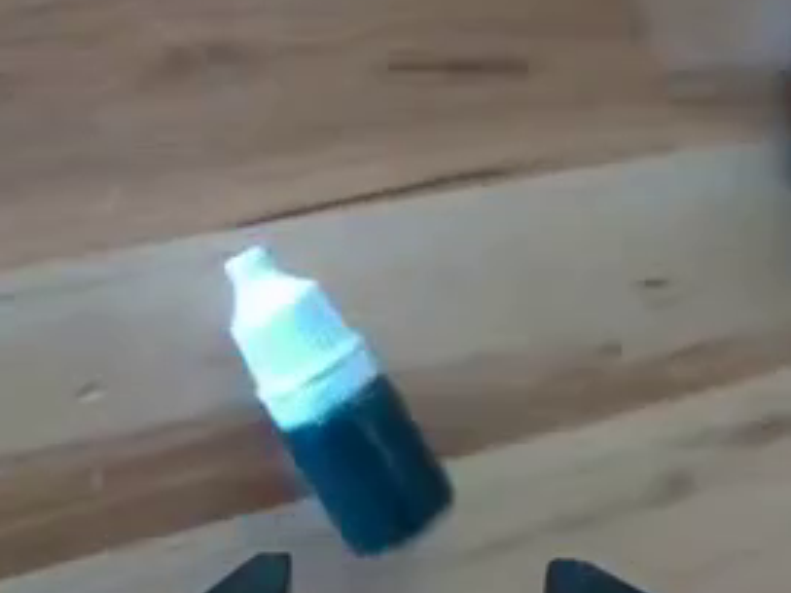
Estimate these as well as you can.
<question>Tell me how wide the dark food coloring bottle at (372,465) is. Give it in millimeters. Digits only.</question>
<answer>17</answer>
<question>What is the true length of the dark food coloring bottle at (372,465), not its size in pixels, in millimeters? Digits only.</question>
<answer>50</answer>
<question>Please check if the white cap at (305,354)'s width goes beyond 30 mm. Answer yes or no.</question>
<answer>no</answer>
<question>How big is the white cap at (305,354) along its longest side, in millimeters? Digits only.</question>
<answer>27</answer>
